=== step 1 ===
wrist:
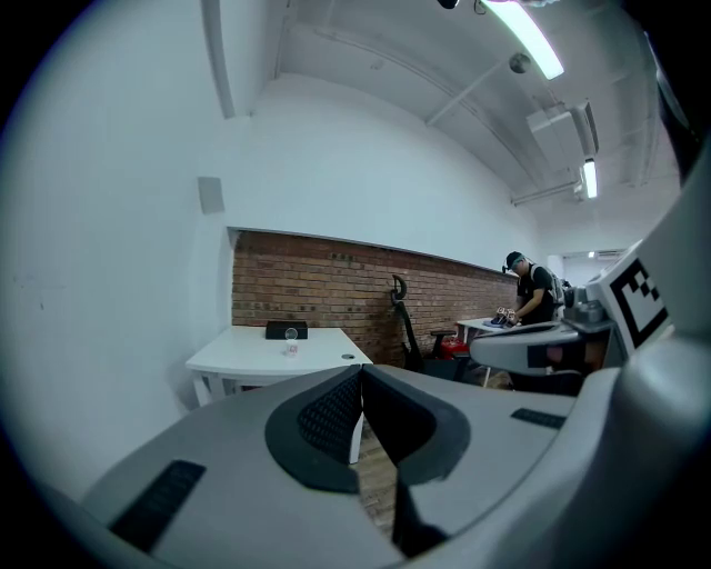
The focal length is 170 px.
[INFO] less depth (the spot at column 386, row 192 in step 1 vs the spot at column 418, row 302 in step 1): The spot at column 386, row 192 in step 1.
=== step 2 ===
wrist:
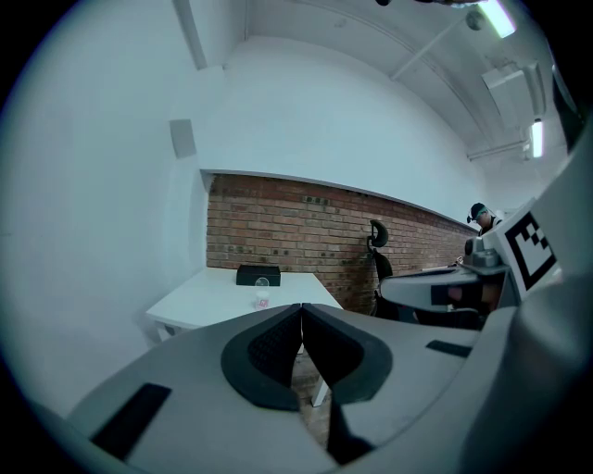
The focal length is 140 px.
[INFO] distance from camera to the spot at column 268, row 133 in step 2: 77.3 cm.
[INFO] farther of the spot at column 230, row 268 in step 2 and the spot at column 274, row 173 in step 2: The spot at column 230, row 268 in step 2.
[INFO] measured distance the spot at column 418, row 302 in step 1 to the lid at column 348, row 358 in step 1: 103.7 cm.
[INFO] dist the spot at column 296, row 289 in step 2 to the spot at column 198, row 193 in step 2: 84.1 cm.
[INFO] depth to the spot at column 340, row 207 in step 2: 106.9 cm.
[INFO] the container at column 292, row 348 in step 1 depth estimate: 69.9 cm.
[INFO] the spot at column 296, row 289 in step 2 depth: 74.9 cm.
